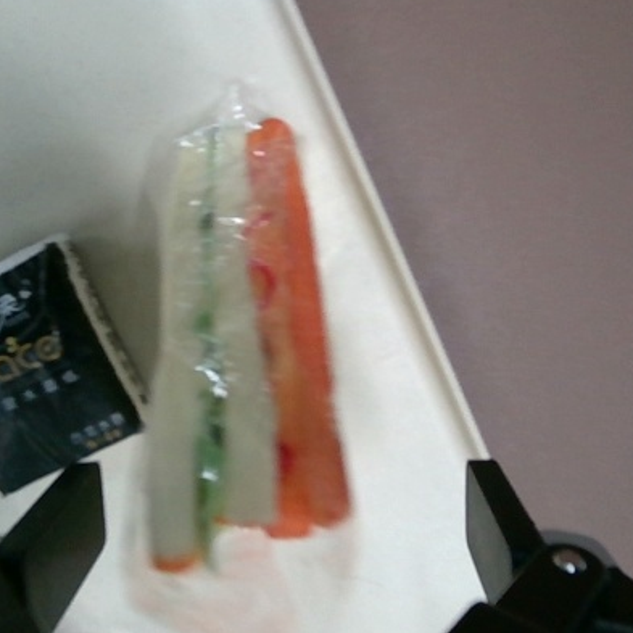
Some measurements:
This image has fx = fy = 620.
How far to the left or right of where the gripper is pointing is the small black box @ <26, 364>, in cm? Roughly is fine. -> Left by 9 centimeters.
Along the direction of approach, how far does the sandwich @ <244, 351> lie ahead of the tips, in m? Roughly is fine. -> 0.04 meters.
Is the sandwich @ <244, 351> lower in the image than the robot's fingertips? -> No.
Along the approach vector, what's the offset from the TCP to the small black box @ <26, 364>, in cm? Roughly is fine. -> 5 centimeters.
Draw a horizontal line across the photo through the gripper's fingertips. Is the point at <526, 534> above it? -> No.
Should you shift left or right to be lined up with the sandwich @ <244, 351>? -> Left.
